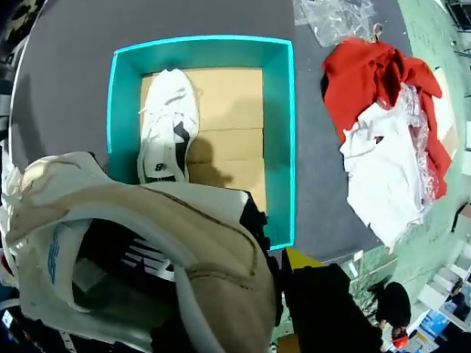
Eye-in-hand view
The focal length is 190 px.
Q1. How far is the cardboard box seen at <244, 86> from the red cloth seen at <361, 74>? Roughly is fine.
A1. ~137 centimetres

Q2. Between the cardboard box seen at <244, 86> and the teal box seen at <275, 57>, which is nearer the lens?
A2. the teal box

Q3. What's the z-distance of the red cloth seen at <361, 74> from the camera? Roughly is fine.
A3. ~126 centimetres

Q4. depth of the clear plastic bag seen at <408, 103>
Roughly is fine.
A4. ~124 centimetres

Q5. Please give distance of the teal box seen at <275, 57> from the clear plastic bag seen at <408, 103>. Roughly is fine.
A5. ~159 centimetres

